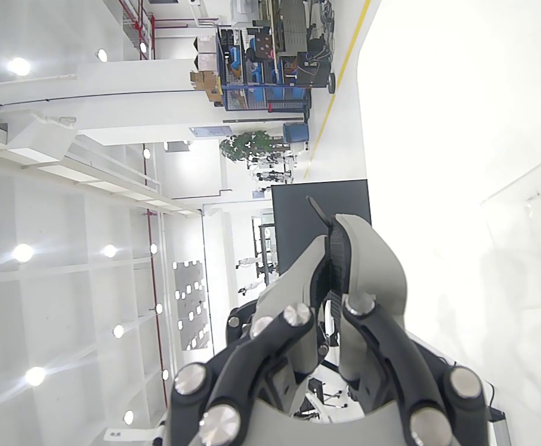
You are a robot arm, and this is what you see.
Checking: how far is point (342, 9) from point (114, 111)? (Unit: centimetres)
roughly 359.9 cm
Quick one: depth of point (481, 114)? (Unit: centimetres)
roughly 26.4 cm
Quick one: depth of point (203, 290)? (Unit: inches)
roughly 266.6 in
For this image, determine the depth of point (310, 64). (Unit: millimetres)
roughly 3659 mm
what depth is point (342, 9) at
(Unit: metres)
roughly 2.924 m
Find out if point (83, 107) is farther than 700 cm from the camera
no
